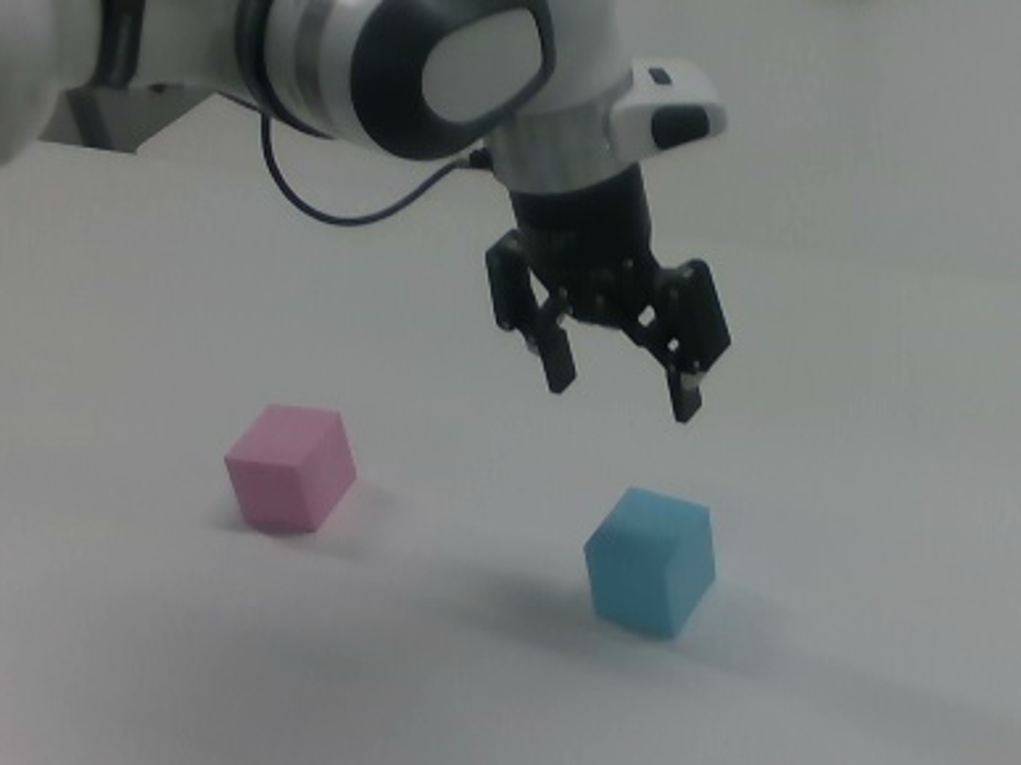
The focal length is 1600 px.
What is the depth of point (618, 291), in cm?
90.2
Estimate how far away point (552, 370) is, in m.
0.98
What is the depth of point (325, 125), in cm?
77.4
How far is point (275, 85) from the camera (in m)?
0.78
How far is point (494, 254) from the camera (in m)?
0.94
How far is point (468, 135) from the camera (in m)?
0.77
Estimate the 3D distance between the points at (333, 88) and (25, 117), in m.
0.16
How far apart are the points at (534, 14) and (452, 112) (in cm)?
6.3
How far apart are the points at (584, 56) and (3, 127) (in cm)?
30.4
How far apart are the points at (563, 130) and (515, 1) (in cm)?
9.1
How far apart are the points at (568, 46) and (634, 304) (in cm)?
16.6
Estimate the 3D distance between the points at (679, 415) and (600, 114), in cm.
20.0
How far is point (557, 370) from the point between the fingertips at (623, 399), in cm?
4.5
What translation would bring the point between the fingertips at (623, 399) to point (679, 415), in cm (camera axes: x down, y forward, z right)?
0.7, -3.6, 3.2
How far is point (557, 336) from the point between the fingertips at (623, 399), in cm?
5.6
